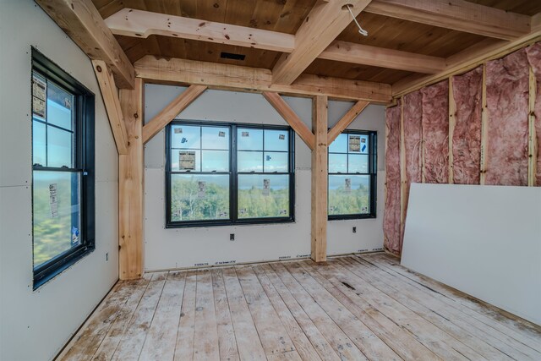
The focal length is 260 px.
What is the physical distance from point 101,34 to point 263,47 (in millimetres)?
1461

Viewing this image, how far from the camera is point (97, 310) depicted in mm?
2498

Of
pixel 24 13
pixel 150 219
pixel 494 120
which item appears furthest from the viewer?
pixel 150 219

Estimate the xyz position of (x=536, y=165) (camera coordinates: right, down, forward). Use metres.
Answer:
(2.58, -0.15, 2.50)

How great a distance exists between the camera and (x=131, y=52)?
116 inches

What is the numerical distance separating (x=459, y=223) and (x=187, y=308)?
10.6 ft

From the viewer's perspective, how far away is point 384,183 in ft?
14.7

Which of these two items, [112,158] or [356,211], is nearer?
[112,158]

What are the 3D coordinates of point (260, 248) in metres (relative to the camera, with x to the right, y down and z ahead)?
(-0.15, 1.02, 3.88)

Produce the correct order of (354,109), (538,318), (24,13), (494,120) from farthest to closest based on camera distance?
(354,109) > (494,120) > (538,318) > (24,13)

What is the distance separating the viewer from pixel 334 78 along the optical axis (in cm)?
393

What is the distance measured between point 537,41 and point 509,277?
7.57 ft

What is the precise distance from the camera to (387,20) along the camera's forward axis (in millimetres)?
2471

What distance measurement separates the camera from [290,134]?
13.2 ft

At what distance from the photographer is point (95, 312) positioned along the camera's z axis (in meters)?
2.47

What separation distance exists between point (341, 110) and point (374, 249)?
2.44 metres

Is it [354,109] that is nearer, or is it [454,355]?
[454,355]

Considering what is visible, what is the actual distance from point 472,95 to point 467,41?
24.1 inches

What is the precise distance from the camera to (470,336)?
212 centimetres

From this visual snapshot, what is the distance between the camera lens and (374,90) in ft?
13.6

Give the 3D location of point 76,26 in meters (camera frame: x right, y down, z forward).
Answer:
(-1.46, -1.15, 1.93)

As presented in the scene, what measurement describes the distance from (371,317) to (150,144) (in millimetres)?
3297

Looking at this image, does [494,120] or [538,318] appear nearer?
[538,318]
